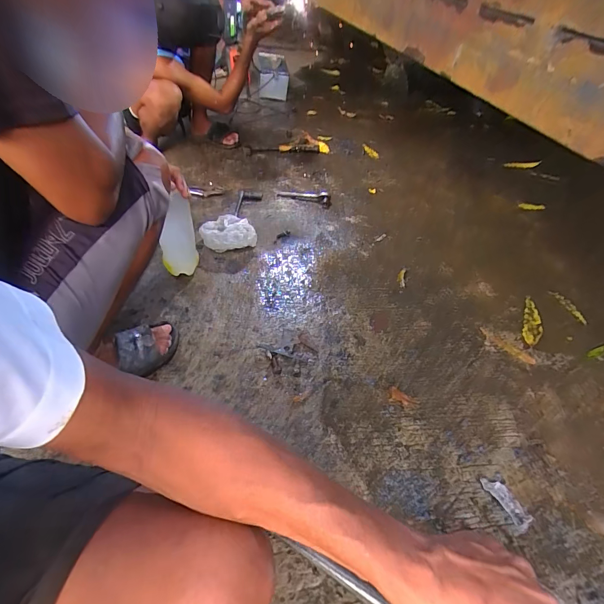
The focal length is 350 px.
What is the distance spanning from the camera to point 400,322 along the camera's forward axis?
0.882 m

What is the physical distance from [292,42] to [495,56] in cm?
128.3

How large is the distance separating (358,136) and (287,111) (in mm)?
317

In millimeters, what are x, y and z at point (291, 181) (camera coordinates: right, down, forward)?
(-41, -447, 1305)

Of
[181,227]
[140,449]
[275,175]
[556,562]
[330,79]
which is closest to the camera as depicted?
[140,449]

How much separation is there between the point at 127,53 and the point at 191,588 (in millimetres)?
974

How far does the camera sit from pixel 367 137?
4.781 feet

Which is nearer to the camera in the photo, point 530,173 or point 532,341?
point 532,341

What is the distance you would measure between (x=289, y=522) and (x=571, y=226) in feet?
4.609

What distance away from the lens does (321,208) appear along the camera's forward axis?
1.187 meters

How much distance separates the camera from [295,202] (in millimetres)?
1197

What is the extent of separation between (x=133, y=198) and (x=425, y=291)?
0.746m

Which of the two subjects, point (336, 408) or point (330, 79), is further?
point (330, 79)

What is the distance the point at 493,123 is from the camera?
1.567 m

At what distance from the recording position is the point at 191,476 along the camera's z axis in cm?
26.6

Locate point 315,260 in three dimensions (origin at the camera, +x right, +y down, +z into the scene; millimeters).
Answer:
(39, -120, 1027)

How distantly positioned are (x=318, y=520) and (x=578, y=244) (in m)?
1.304

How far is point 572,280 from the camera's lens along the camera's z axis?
1.014m

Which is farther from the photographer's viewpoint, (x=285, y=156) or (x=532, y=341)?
(x=285, y=156)

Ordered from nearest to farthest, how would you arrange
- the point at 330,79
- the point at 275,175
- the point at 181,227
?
the point at 181,227 < the point at 275,175 < the point at 330,79

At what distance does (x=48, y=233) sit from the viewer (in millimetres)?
497

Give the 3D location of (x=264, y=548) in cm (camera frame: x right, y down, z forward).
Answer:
(-3.0, 19.9, 28.5)

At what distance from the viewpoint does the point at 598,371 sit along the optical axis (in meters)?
0.816
